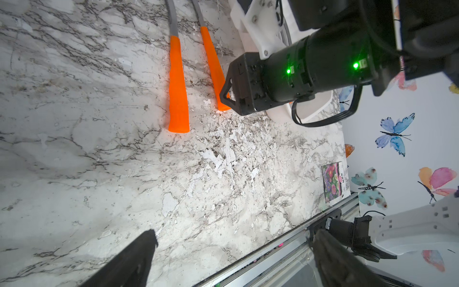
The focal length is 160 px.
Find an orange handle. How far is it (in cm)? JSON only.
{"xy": [179, 124], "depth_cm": 23.7}
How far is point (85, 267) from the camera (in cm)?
17.7
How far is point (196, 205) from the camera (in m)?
0.259
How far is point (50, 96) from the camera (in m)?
0.172
